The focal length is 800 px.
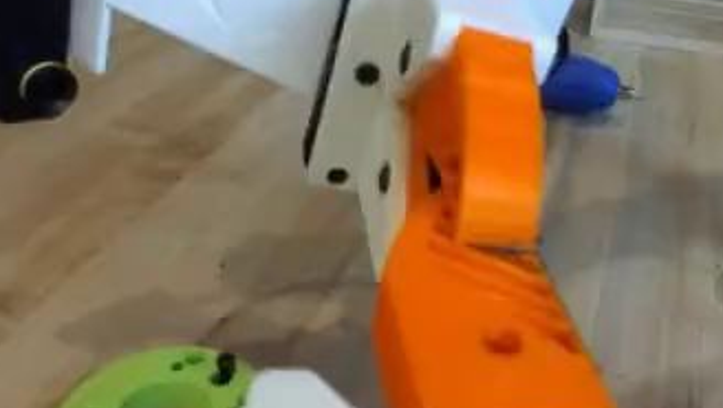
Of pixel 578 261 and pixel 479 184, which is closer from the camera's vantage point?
pixel 479 184

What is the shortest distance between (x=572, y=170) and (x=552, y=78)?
0.101 meters

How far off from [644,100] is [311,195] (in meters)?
0.330

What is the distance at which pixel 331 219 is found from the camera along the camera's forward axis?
1.689 feet

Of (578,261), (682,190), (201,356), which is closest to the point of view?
(201,356)

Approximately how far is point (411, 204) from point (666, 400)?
0.774 feet

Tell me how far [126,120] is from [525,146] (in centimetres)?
49.5

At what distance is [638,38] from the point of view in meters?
0.810

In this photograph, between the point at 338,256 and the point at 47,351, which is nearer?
the point at 47,351

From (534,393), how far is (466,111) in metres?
0.070

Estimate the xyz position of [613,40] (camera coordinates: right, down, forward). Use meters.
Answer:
(0.259, -0.168, 0.811)

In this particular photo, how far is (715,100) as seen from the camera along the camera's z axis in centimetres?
69.5

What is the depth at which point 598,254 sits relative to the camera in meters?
0.485

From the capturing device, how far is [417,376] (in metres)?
0.142

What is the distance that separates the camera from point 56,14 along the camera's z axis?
303 millimetres

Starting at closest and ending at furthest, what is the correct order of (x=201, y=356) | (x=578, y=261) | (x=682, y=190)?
(x=201, y=356) → (x=578, y=261) → (x=682, y=190)

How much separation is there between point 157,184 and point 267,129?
0.106 meters

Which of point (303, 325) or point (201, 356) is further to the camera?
point (303, 325)

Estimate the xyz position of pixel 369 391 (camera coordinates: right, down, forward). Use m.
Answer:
(0.004, 0.090, 0.383)

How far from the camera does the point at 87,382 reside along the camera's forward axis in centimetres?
36.5

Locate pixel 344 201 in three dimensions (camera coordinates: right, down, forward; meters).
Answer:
(-0.010, -0.001, 0.533)

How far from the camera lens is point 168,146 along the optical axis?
59.4 cm

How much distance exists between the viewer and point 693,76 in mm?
738
